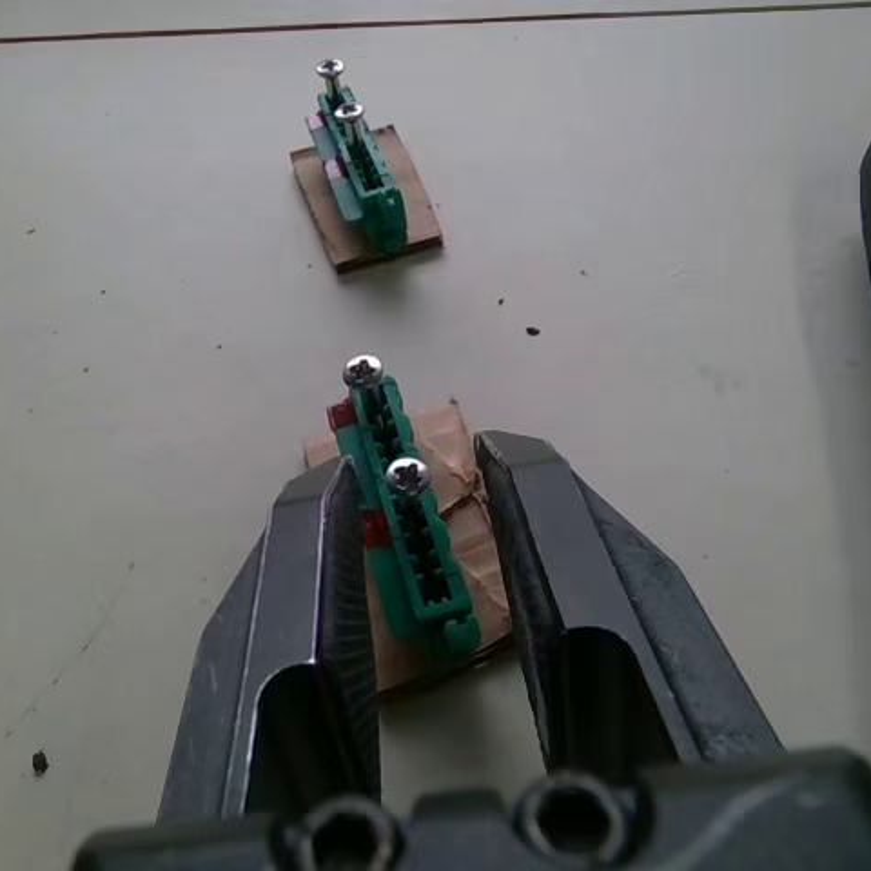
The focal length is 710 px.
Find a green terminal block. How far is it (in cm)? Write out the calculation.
Position in the image: (416, 572)
Opposite edges: (347, 364), (446, 664)
Apparent size = sqrt((446 - 347)^2 + (664 - 364)^2) = 316 px
True size ≈ 4.6 cm
Depth = focal length * true size / apparent size = 710 * 4.6 / 316 = 10.3 cm
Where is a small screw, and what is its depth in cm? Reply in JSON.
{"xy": [409, 476], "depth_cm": 9.9}
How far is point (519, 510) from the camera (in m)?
0.078
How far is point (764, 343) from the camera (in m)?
0.131
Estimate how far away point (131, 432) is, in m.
0.130
